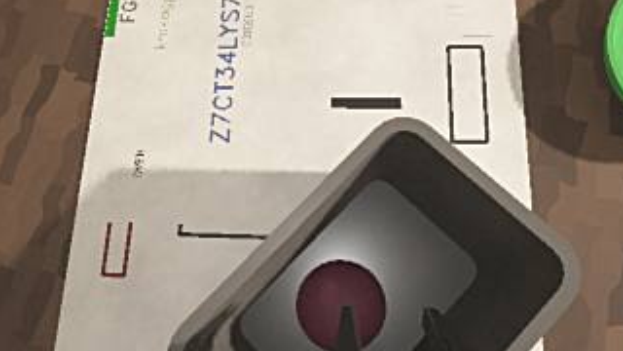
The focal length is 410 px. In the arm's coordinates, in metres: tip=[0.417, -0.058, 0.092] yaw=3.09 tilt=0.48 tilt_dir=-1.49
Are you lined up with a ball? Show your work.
Ball: pixel (335, 293)
Where the gripper would land: (374, 303)
Error right in the picture ≈ -0.016 m
Error up in the picture ≈ 0.003 m
Picture right, in the arm's axes = (cos(yaw), sin(yaw)) = (cos(3.09), sin(3.09)) = (-0.999, 0.052)
Picture up, in the arm's axes = (-sin(yaw), cos(yaw)) = (-0.052, -0.999)
Move = error right * picture right + error up * picture up = -0.016 * (-0.999, 0.052) + 0.003 * (-0.052, -0.999) = (0.016, -0.004) m
Target = tip + move = (0.417, -0.058) + (0.016, -0.004) = (0.433, -0.062) m
Length of the move = sqrt(0.016^2 + (-0.004)^2) = 0.016 m
Lined up (within 0.02 m)? 0.016 < 0.02, so yes
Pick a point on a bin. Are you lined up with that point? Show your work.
Bin: pixel (415, 266)
Where the gripper would land: (374, 303)
Error right in the picture ≈ 0.025 m
Error up in the picture ≈ 0.016 m
Picture right, in the arm's axes = (cos(yaw), sin(yaw)) = (cos(3.09), sin(3.09)) = (-0.999, 0.052)
Picture up, in the arm's axes = (-sin(yaw), cos(yaw)) = (-0.052, -0.999)
Move = error right * picture right + error up * picture up = 0.025 * (-0.999, 0.052) + 0.016 * (-0.052, -0.999) = (-0.026, -0.015) m
Target = tip + move = (0.417, -0.058) + (-0.026, -0.015) = (0.391, -0.073) m
Length of the move = sqrt((-0.026)^2 + (-0.015)^2) = 0.030 m
Lined up (within 0.02 m)? 0.030 >= 0.02, so no
